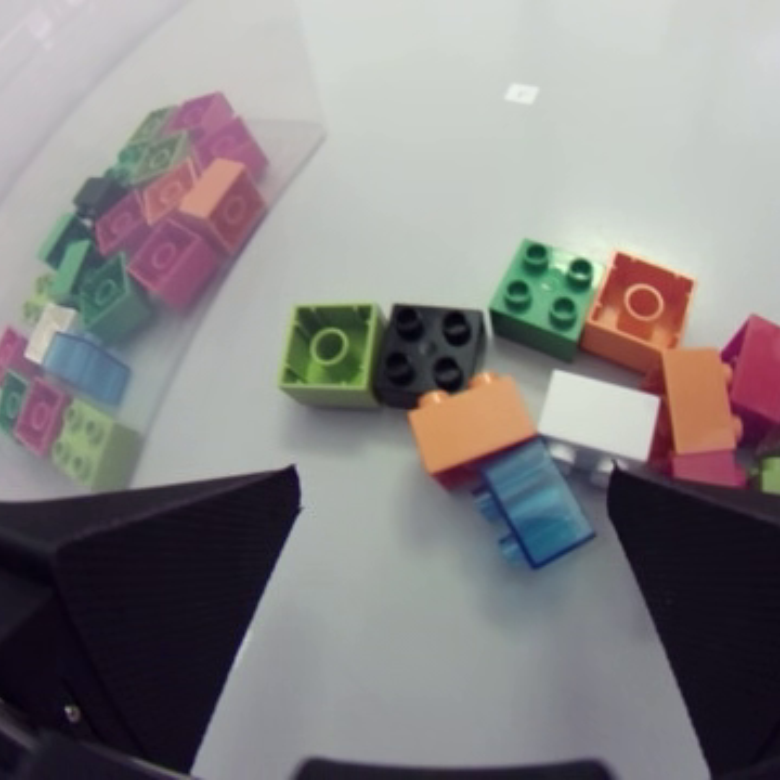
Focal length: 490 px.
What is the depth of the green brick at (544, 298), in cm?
16.3
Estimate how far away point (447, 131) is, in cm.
22.6
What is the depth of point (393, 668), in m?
0.136
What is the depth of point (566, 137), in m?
0.215
